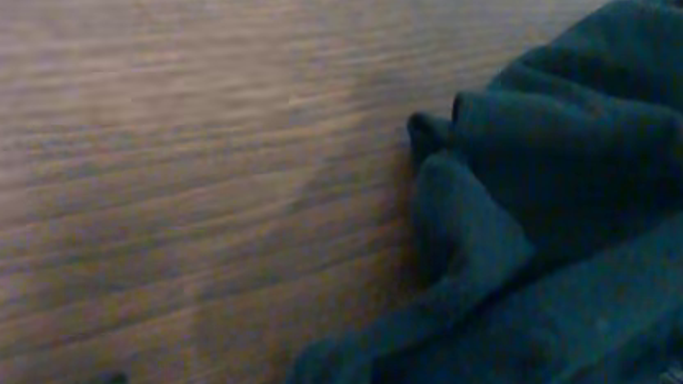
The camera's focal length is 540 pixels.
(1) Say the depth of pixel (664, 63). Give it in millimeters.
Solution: 154 mm
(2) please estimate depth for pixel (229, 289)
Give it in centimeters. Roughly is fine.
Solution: 12 cm
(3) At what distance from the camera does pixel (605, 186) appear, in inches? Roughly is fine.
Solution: 5 in
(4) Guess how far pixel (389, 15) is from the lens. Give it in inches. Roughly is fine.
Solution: 6 in
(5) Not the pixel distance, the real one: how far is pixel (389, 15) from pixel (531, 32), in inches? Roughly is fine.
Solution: 2 in
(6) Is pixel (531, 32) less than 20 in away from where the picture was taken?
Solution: yes
